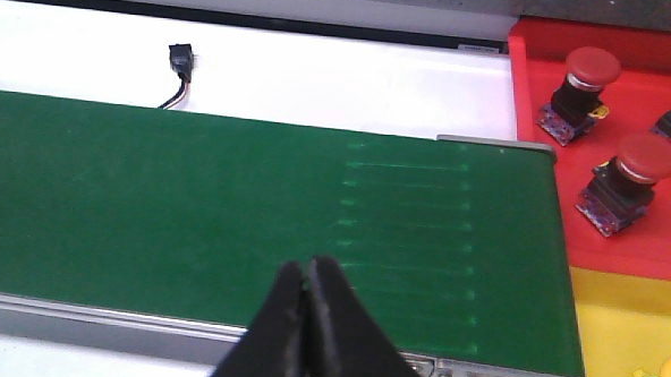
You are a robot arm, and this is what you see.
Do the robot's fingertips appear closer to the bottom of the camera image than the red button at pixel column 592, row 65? Yes.
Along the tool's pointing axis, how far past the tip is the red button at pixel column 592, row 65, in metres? 0.310 metres.
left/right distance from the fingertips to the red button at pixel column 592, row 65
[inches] Right: 8.0 inches.
